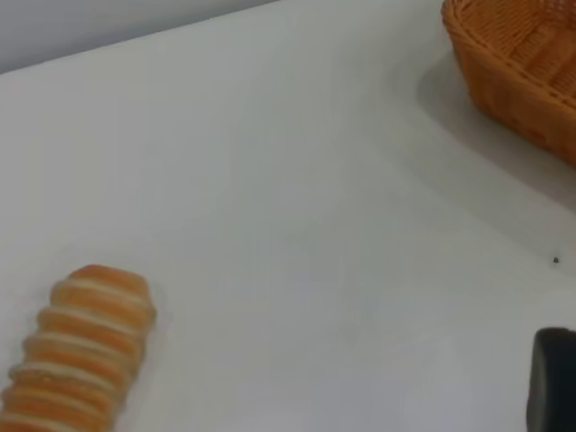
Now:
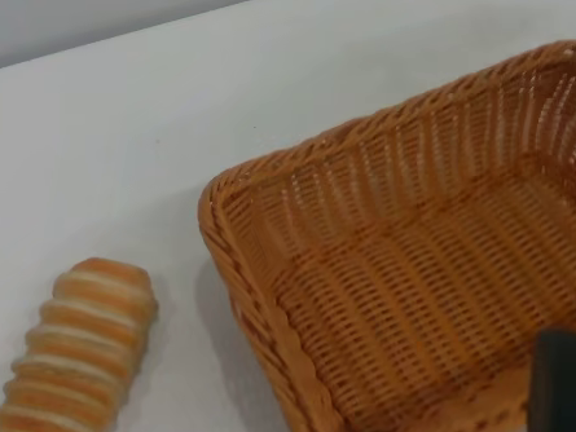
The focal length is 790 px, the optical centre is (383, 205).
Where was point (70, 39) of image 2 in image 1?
[69, 46]
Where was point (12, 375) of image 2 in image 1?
[9, 382]
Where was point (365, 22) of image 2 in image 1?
[364, 32]
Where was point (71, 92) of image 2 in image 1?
[70, 99]
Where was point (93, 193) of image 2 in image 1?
[92, 200]
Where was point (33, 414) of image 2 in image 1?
[30, 421]
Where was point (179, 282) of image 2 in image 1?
[177, 290]
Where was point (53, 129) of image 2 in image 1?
[52, 136]
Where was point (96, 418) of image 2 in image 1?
[94, 425]
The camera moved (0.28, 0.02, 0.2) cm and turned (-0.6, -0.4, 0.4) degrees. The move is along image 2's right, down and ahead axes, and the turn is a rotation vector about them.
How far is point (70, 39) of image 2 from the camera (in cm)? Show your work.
In image 1: (69, 46)
Lens distortion: small
Corrected for the turn = (69, 46) rotated by (0.6, 0.4, -0.4) degrees = (74, 40)
Disparity in x = 74 − 70 = 4 px, too small to triangulate
Depth by eye ≈ 66.0 cm
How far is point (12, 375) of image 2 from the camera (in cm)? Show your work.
In image 1: (9, 382)
Lens distortion: small
Corrected for the turn = (9, 382) rotated by (0.6, 0.4, -0.4) degrees = (18, 375)
Disparity in x = 18 − 12 = 6 px, too small to triangulate
Depth by eye ≈ 47.2 cm
